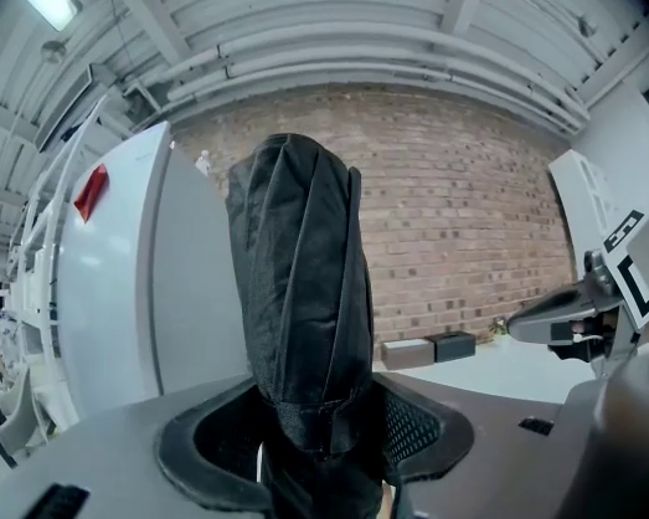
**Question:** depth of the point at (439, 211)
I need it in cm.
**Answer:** Roughly 88.4 centimetres.

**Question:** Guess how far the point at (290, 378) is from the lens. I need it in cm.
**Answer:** Roughly 7.0 centimetres.

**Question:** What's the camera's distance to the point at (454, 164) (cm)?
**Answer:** Roughly 93.2 centimetres.

